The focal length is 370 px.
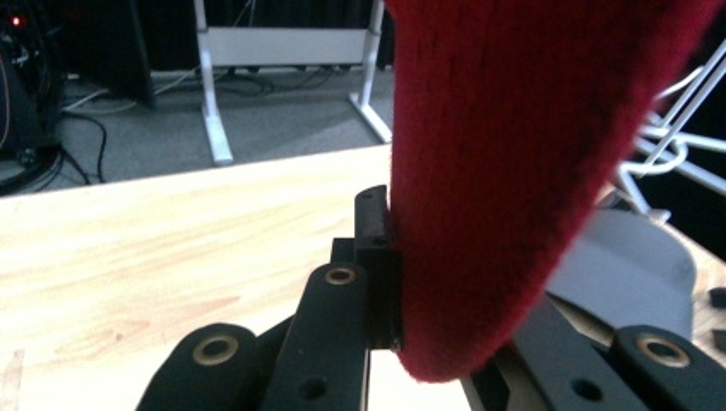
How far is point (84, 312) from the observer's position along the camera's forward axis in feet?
0.973

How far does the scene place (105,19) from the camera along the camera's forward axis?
129.2 cm

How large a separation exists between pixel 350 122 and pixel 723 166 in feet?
4.486

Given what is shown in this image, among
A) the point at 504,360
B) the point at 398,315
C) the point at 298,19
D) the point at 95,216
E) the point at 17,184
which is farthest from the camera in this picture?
the point at 298,19

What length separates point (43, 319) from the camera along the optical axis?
0.944 feet

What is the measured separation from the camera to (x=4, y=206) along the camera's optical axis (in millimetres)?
365

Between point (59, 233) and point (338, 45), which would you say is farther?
point (338, 45)

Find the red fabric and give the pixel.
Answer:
[504, 172]

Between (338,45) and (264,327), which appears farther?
(338,45)

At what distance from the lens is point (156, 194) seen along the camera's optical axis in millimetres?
409

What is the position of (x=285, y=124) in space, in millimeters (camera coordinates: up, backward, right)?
(379, -1722, -361)

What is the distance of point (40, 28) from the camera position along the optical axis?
4.642 feet

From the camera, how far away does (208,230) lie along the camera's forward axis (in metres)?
0.383

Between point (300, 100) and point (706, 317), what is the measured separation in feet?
5.948

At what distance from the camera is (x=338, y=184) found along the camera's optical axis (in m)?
0.473

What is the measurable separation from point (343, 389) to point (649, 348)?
49 millimetres

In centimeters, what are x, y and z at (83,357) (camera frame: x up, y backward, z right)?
(-11.1, -27.1, -20.6)

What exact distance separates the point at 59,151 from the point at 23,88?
0.277 meters
